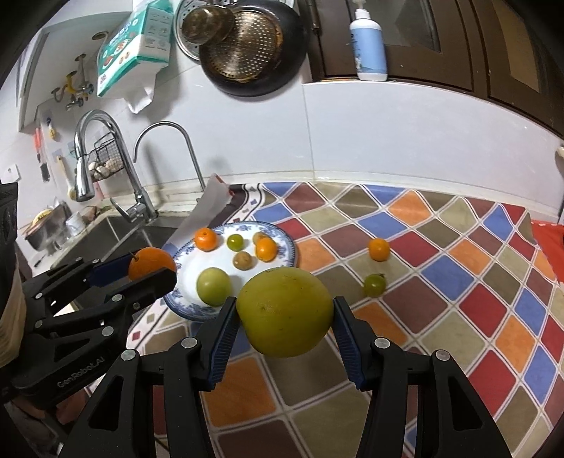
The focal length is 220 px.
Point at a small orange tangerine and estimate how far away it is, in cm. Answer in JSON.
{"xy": [204, 237], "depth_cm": 35.2}
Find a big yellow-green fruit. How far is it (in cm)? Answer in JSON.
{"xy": [284, 305], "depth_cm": 9.5}
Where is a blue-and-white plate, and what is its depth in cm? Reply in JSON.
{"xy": [190, 260], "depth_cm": 35.3}
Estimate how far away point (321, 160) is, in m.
0.420
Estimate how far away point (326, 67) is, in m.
0.340
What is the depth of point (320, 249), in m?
0.333
